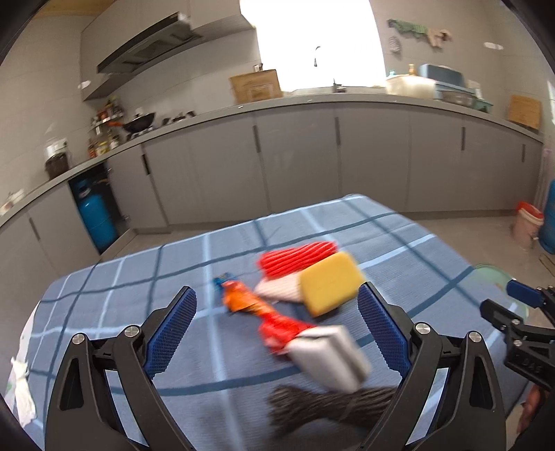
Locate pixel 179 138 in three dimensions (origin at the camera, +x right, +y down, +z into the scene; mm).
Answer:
(-587, -544, 1141)

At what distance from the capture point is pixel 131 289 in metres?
0.309

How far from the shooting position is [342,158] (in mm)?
1074

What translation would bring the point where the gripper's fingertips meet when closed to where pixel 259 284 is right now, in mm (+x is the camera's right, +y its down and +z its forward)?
(-19, 37, 134)

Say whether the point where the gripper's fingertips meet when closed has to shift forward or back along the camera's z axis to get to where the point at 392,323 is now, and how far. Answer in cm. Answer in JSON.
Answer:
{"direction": "back", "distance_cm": 5.8}

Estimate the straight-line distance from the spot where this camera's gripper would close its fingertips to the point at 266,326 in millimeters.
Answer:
82

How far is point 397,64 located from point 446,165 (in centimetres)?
90.4

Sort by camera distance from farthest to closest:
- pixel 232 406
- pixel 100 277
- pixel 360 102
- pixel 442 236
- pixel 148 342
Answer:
pixel 442 236, pixel 360 102, pixel 100 277, pixel 232 406, pixel 148 342

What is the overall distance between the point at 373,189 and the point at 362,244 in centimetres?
93.5

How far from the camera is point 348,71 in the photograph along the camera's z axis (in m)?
1.230

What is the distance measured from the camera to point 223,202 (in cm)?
133.2

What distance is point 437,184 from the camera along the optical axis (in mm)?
1024

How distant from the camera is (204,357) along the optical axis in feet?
0.648

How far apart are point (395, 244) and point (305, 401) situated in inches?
11.04

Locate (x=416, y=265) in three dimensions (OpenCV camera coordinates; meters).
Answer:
(0.211, 0.057, 0.267)

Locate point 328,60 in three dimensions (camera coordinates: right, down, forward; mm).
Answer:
(377, -1178, 1132)

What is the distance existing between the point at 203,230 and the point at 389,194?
1255 mm

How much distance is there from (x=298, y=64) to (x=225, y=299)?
1.674 meters

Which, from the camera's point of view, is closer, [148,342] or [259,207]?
[148,342]

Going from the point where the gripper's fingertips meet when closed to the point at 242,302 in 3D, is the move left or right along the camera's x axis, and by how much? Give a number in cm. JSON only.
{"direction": "left", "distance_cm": 3.8}

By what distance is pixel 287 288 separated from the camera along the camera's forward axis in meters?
0.255

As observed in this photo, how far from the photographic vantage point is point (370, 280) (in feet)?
0.871

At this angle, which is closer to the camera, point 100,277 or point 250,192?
point 100,277

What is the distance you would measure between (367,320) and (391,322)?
0.024 metres

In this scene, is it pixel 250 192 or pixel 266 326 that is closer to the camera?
pixel 266 326

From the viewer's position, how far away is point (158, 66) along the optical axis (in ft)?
4.361

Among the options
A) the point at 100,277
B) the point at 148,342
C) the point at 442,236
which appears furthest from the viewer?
the point at 442,236
